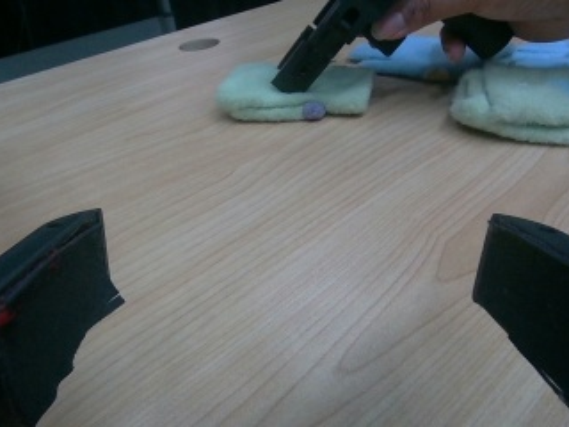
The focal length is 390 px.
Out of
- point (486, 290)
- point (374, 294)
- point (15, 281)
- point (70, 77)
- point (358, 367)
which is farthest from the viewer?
point (70, 77)

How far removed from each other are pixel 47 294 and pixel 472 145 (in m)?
0.24

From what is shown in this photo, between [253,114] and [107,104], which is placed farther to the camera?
[107,104]

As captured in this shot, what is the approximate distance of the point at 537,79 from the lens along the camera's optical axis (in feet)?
0.80

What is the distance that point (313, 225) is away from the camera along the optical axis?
0.623ft

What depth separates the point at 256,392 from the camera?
127 mm

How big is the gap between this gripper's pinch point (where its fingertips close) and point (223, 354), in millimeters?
57

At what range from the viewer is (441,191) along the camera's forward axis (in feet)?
0.67

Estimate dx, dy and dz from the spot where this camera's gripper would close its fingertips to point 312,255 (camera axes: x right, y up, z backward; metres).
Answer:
(0.010, -0.012, -0.061)

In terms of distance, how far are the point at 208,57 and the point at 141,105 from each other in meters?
0.12

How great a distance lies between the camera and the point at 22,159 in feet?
0.85

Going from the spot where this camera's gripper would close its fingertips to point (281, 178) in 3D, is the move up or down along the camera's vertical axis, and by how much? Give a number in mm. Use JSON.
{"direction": "up", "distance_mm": 26}

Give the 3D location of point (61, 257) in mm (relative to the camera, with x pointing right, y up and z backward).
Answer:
(-41, -8, -68)

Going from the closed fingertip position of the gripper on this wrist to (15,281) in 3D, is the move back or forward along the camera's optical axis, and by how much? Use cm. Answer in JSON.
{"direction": "back", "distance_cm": 5.6}

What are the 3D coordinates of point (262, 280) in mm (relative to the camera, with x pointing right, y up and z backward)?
(-10, -28, -164)

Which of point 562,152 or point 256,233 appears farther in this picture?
point 562,152

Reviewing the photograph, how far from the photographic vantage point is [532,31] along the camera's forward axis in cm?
25.3

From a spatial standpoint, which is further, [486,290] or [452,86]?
[452,86]

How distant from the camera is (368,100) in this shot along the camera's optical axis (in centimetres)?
27.3

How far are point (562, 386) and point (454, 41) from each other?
253mm

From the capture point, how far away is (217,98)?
275 mm

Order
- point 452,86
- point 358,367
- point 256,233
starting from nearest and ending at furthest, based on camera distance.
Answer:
point 358,367
point 256,233
point 452,86

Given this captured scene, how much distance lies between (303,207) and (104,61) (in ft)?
1.18

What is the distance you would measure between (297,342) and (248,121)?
0.18 meters

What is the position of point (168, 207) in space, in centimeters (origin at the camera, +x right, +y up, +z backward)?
(-6.4, 0.3, -20.7)

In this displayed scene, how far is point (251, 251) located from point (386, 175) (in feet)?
0.30

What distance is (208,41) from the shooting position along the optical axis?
0.45 meters
